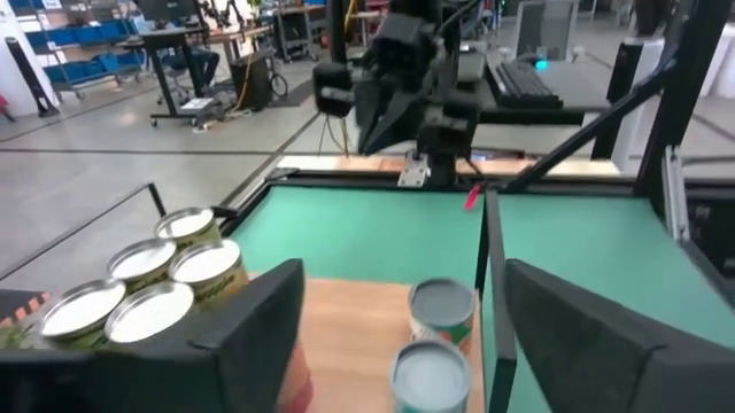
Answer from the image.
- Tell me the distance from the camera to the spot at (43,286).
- 1.98 m.
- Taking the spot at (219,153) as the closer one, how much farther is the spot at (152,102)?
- 1.63 m.
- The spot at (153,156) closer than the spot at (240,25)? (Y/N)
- Y.
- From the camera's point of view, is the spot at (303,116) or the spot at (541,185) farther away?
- The spot at (303,116).
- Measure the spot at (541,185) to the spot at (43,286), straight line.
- 2.49 m.
